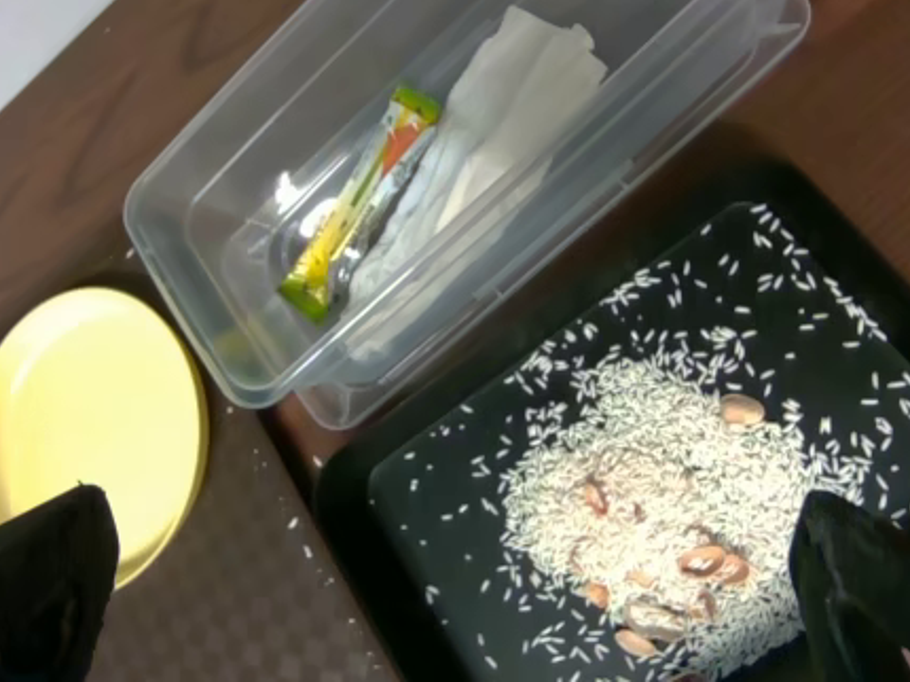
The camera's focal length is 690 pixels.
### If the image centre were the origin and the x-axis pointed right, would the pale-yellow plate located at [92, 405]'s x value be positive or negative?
negative

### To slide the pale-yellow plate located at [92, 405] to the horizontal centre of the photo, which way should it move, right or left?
right

